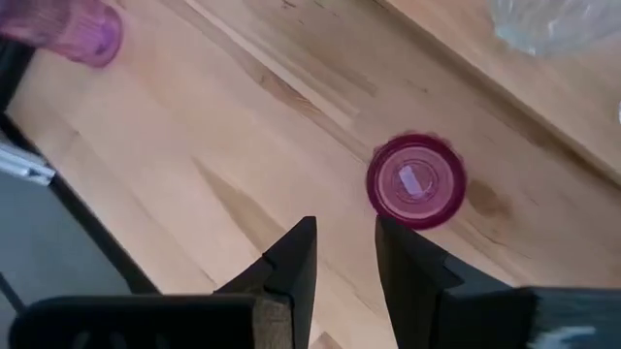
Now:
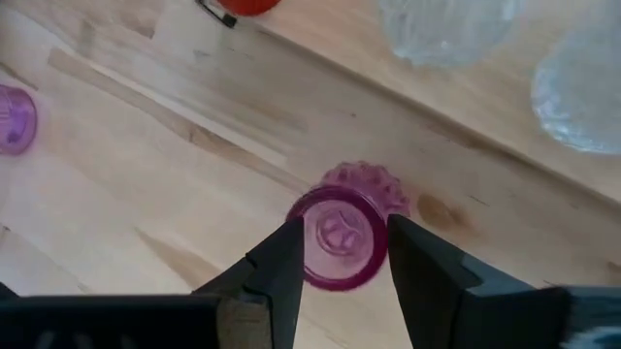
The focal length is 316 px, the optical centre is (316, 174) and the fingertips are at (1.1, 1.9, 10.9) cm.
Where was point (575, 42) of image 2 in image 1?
out of view
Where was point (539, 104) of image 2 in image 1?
out of view
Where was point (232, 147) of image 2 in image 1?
[300, 99]
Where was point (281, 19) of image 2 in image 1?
out of view
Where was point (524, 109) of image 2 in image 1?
[609, 112]
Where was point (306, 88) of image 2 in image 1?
[385, 56]
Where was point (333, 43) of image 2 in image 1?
[432, 13]
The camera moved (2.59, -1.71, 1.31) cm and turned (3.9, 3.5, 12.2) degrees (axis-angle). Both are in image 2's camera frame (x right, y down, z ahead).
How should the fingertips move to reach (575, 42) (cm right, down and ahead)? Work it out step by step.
Same point in image 1: out of view, so can't triangulate
Depth by eye ≈ 15.0 cm
Right of the camera ≈ 12.5 cm
Down from the camera ≈ -6.4 cm
Offset = (right, down, depth) - fingertips = (12.5, -6.4, 15.0) - (1.1, 1.9, 10.9) = (11.4, -8.3, 4.1) cm
If I closed now, would that point be between the fingertips? no
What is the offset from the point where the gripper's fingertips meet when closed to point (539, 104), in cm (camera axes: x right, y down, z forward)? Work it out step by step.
Same point in image 1: out of view, so can't triangulate
Depth by eye ≈ 15.4 cm
Right of the camera ≈ 11.0 cm
Down from the camera ≈ -3.5 cm
Offset = (right, down, depth) - fingertips = (11.0, -3.5, 15.4) - (1.1, 1.9, 10.9) = (9.9, -5.4, 4.5) cm
If I closed now, would that point be between the fingertips? no
